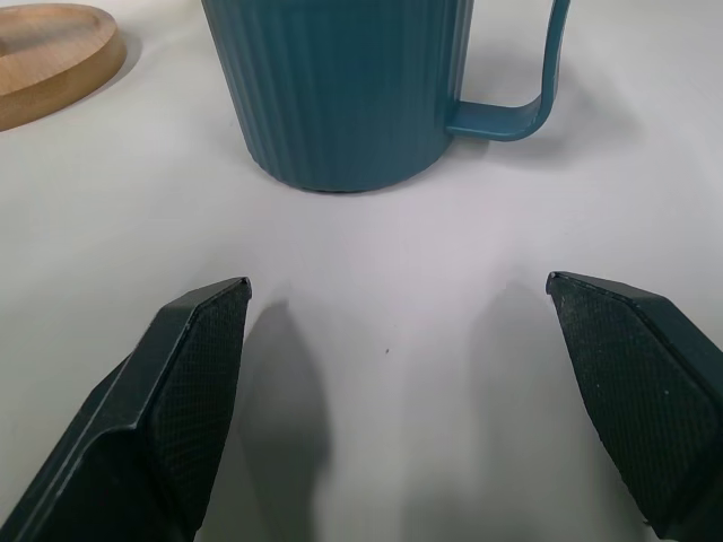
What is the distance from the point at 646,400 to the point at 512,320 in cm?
4.3

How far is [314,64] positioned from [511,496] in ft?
0.339

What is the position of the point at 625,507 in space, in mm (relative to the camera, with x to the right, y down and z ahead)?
(50, 44, 81)

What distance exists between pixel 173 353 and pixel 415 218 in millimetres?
88

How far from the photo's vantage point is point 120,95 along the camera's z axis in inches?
8.11

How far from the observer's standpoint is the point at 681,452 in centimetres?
6.1

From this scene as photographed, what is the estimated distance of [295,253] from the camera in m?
0.128

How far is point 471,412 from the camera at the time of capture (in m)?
0.095

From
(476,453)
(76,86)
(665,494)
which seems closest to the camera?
(665,494)

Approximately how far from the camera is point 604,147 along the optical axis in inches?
5.91

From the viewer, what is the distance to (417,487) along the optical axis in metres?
0.086

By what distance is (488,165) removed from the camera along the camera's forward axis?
149 millimetres

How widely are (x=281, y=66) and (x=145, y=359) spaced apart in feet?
0.260

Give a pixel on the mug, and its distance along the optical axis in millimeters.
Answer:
(345, 90), 112 millimeters

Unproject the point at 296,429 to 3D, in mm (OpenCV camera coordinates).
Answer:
(-12, 34, 94)

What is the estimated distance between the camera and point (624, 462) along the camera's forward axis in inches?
2.82

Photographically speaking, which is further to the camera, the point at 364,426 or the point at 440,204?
the point at 440,204

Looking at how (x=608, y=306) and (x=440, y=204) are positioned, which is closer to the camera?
(x=608, y=306)
